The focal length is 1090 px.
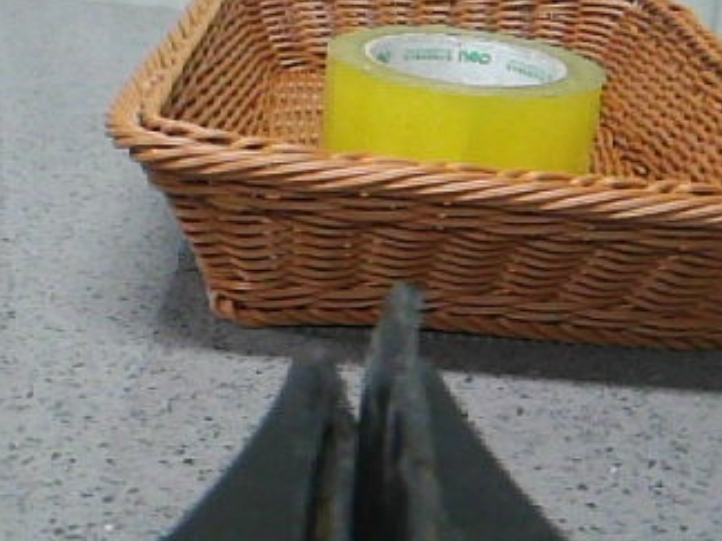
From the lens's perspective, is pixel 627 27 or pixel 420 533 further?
pixel 627 27

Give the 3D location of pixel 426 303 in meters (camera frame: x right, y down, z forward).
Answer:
(0.020, 0.010, 0.339)

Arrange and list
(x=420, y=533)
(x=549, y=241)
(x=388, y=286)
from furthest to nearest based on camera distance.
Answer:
(x=388, y=286), (x=549, y=241), (x=420, y=533)

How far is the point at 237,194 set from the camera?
30.3 centimetres

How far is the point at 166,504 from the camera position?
0.869 feet

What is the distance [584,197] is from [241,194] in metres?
0.09

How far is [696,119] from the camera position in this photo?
1.513 ft

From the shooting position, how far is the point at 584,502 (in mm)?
281

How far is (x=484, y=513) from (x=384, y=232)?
226 millimetres

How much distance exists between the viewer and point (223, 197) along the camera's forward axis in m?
0.30

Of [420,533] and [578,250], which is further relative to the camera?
[578,250]

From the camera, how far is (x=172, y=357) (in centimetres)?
32.7

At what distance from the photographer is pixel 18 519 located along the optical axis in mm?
255

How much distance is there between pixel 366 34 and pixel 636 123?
144mm

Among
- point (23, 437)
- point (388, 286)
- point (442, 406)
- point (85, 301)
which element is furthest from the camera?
point (85, 301)

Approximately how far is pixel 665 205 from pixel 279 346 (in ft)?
0.40

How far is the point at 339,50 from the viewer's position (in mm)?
425

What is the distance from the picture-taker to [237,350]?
0.33 meters

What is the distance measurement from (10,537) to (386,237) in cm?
12.6

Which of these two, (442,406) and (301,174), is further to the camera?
(301,174)

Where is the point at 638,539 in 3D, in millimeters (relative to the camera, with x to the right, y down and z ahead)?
(67, 64, 269)

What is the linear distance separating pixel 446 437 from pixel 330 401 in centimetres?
1.5

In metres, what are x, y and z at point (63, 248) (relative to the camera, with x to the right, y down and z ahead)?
(-0.105, -0.008, 0.389)
